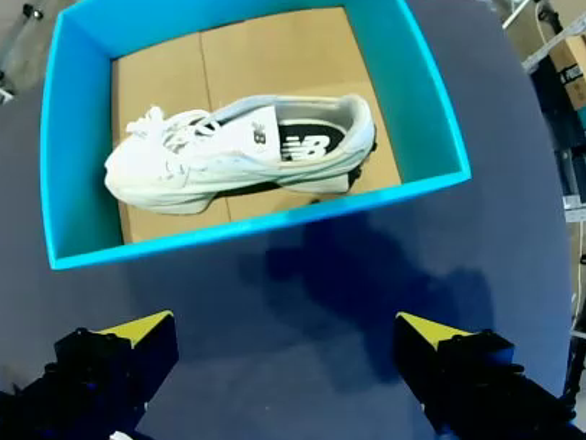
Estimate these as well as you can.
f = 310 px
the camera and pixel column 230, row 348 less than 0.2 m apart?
no

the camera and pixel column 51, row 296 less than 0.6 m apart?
yes

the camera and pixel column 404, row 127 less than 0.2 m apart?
no

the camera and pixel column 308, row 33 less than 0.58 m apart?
yes

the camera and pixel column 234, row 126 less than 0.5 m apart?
yes

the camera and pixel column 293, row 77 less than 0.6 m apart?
yes

